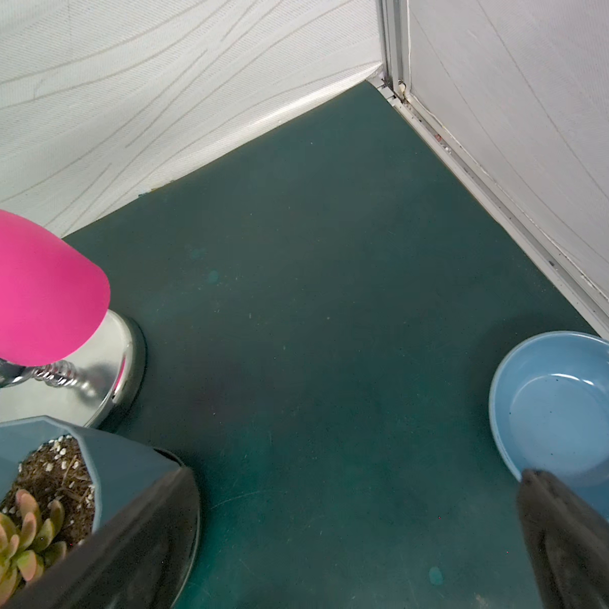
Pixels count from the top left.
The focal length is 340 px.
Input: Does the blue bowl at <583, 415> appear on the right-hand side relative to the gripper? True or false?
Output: true
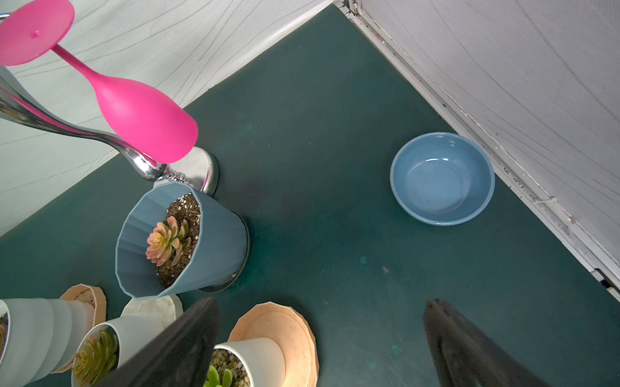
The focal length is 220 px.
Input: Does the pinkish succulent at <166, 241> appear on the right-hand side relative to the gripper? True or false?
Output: false
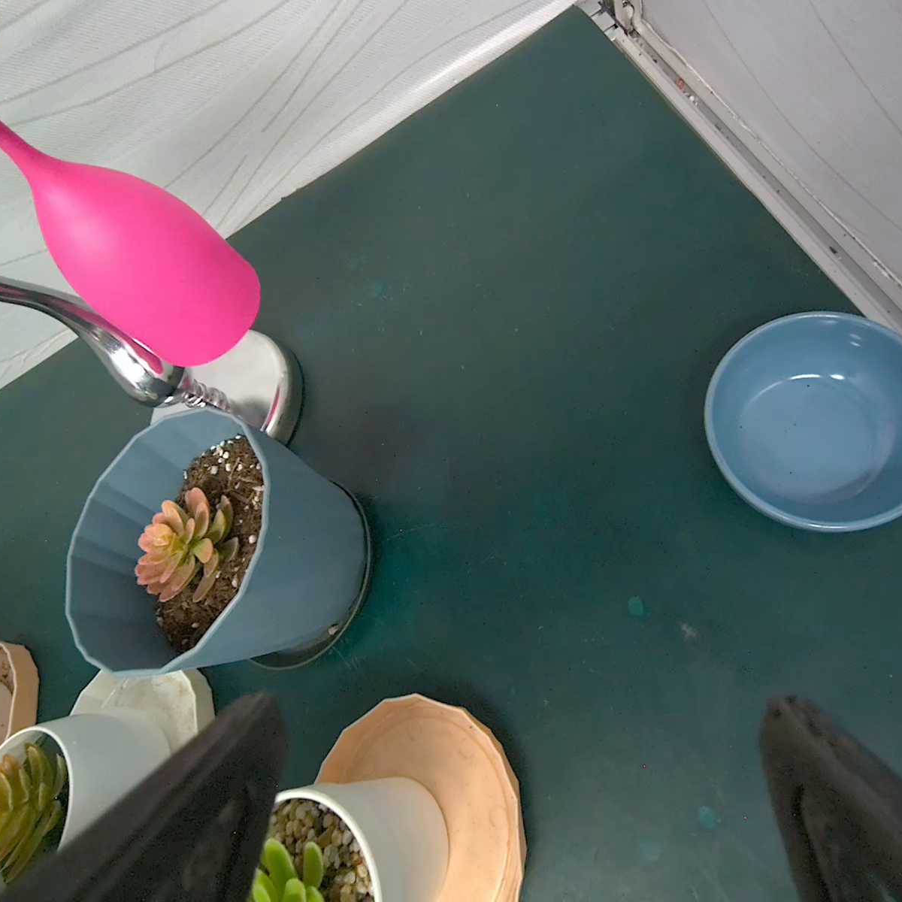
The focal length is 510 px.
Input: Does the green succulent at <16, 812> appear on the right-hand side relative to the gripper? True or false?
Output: false
